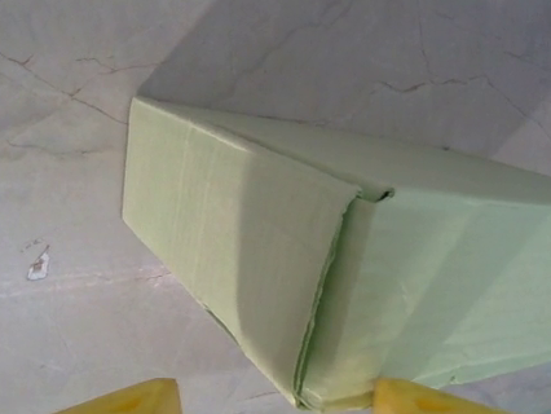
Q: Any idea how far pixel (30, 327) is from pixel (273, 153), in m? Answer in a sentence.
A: The distance of pixel (30, 327) from pixel (273, 153) is about 0.112 m.
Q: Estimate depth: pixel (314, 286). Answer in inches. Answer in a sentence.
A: From the lens, pixel (314, 286) is about 3.3 in away.
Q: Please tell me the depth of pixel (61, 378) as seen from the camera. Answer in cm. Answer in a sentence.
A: The depth of pixel (61, 378) is 17.1 cm.
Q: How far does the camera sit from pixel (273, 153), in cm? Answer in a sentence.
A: The z-distance from the camera to pixel (273, 153) is 9.6 cm.
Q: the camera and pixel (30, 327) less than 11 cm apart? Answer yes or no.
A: no
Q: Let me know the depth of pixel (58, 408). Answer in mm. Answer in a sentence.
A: Pixel (58, 408) lies at roughly 174 mm from the camera.
